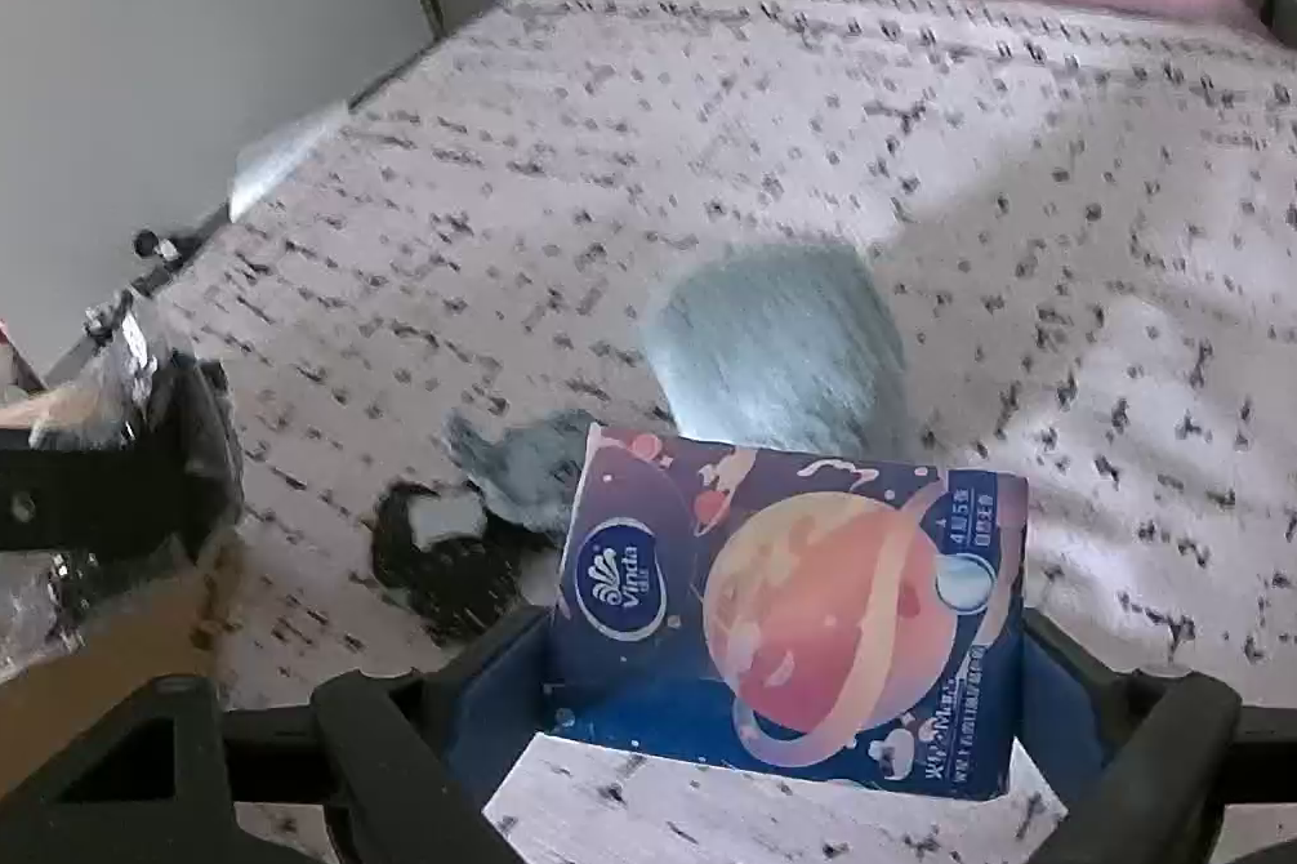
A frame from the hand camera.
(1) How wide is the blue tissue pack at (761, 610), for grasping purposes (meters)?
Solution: Maybe 0.045 meters.
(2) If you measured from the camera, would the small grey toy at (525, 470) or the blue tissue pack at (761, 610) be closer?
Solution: Should be the blue tissue pack.
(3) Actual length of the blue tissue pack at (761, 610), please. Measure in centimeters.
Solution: It comes to about 6.4 centimeters.
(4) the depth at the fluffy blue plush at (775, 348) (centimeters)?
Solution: Its depth is about 25.9 centimeters.
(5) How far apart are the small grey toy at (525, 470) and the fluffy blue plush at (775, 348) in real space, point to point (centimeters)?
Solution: Around 10.3 centimeters.
